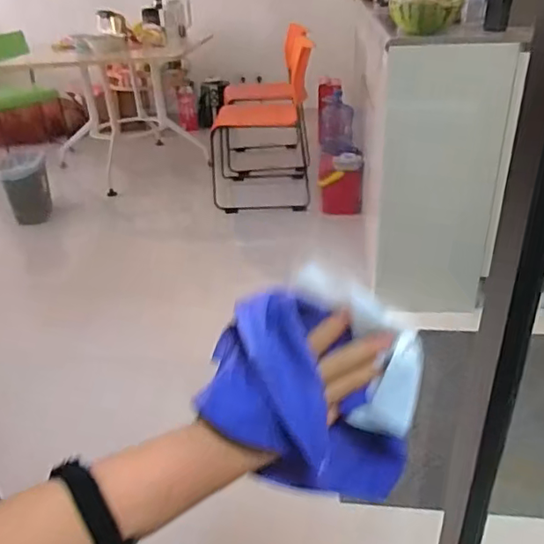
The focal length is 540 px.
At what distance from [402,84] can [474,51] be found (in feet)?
0.676

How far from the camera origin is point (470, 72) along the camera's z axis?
1.503 meters

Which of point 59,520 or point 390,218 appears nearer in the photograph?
point 59,520

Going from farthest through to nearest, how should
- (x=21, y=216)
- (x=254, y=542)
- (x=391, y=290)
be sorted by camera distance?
(x=21, y=216) > (x=391, y=290) > (x=254, y=542)

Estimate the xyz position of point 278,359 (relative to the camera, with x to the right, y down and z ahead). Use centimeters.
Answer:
(0.5, 6.5, 40.4)

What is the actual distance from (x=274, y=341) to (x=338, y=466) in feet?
0.504

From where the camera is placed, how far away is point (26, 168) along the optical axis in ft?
8.389

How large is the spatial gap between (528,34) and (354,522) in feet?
4.781

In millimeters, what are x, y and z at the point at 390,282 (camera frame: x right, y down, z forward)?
(392, 33, 1797)

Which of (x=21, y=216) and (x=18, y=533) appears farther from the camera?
(x=21, y=216)

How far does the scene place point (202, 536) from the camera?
1.107 meters

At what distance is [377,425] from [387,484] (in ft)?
0.267

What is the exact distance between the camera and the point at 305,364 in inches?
16.27

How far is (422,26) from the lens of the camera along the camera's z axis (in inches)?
58.90

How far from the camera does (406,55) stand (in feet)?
5.029

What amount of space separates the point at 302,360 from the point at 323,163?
2.382m

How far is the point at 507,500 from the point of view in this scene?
4.092 feet

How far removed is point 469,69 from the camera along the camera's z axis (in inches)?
59.08

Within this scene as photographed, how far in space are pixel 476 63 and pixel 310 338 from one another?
4.427 feet

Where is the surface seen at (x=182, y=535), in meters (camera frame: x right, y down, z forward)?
(-0.182, 0.536, 1.105)

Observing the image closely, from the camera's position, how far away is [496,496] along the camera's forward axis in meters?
1.251

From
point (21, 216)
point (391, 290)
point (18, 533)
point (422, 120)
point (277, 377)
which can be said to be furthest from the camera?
point (21, 216)
